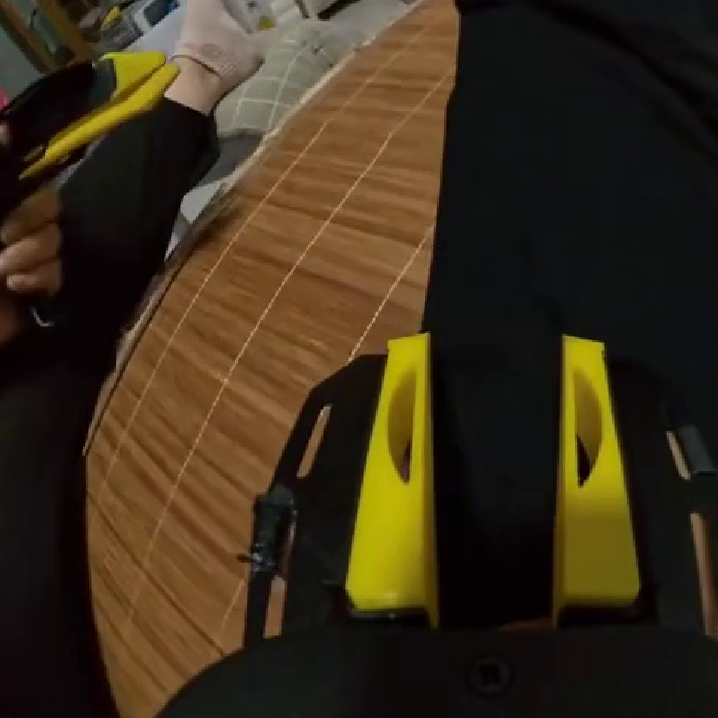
Measured from the camera, the spot at (275,318) is 0.30 m away.
As far as I can tell, the spot at (345,207) is 0.32 m from the camera.
The picture puts the spot at (165,231) at a depth of 0.51 m.
Out of the spot at (131,385) and the spot at (342,46), the one further from the camera is the spot at (342,46).
The spot at (192,375) is at a depth of 0.32 m.
From the spot at (342,46) to the spot at (345,207) it is 0.59 m.
The distance from the camera to the spot at (431,104) is 0.33 m.
